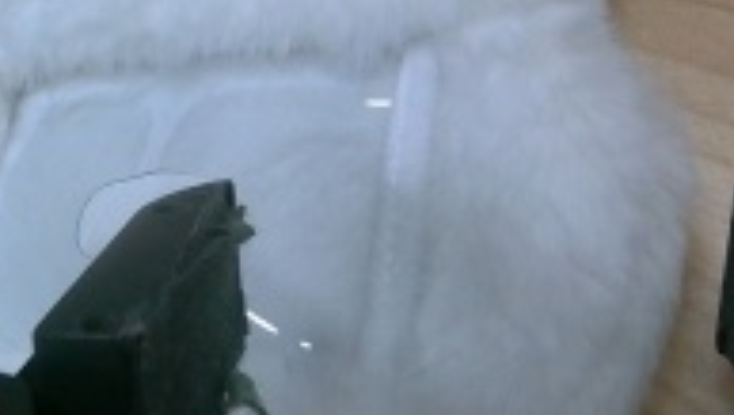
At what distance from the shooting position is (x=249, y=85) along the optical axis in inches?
5.11

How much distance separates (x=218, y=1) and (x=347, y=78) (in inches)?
1.00

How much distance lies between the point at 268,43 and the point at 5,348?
6.4 centimetres

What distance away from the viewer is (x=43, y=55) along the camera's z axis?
0.488 feet

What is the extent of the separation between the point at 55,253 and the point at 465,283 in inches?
2.85

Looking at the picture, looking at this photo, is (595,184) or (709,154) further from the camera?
(709,154)

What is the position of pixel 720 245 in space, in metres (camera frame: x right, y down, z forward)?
(0.052, 0.006, 0.119)

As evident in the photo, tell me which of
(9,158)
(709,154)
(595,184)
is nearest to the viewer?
(595,184)

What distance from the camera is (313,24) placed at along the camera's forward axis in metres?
0.12

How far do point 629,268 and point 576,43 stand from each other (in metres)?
0.03

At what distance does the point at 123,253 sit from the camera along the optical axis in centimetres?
8.1

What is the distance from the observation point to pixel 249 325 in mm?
113

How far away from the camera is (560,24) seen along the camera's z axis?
107 millimetres

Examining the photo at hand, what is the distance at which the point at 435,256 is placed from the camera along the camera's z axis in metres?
0.10

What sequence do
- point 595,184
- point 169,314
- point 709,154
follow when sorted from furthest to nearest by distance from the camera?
point 709,154 → point 595,184 → point 169,314

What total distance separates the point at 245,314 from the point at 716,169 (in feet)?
0.24

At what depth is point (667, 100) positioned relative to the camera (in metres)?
0.13

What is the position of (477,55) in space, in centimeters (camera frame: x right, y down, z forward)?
(1.5, -2.0, 10.9)

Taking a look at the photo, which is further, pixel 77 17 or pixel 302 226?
pixel 77 17

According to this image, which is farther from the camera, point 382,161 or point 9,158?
point 9,158

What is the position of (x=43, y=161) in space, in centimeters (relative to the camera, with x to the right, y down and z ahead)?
(-5.6, -0.8, 14.6)

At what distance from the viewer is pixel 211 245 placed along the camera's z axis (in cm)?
8.5

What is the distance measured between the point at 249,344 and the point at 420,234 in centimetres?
2.6
